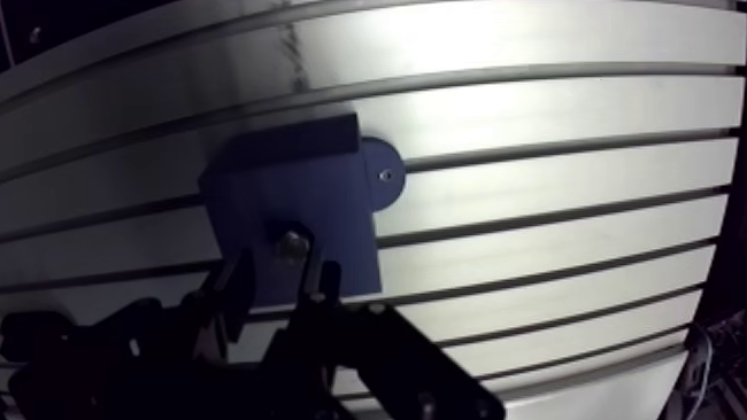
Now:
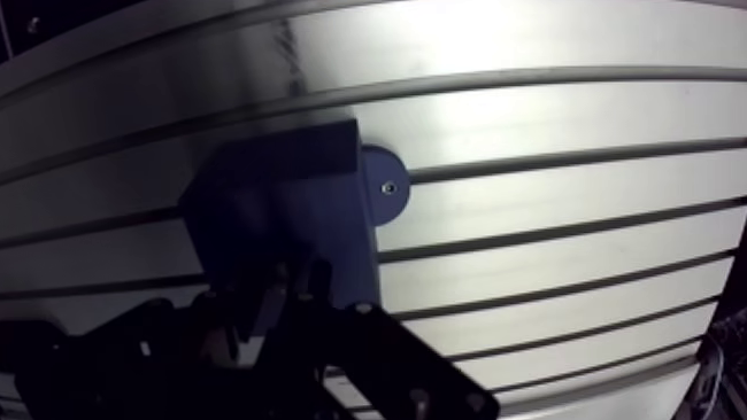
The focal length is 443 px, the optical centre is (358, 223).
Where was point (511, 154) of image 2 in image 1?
[497, 145]
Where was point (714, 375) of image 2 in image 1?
[703, 364]
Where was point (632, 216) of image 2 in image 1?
[614, 204]
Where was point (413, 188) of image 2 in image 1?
[408, 176]
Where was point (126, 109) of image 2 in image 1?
[142, 104]
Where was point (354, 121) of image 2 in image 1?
[354, 114]
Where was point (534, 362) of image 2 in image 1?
[526, 347]
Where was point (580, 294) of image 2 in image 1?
[567, 279]
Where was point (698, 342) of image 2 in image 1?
[684, 331]
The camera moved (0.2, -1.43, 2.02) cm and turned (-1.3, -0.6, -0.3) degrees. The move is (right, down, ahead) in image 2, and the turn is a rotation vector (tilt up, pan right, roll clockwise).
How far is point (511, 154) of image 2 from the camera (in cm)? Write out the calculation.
Same point in image 1: (497, 145)
Lens distortion: too large to triangulate
Depth: about 23.1 cm
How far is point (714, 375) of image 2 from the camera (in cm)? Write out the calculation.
Same point in image 1: (703, 364)
Lens distortion: too large to triangulate
Depth: about 32.8 cm
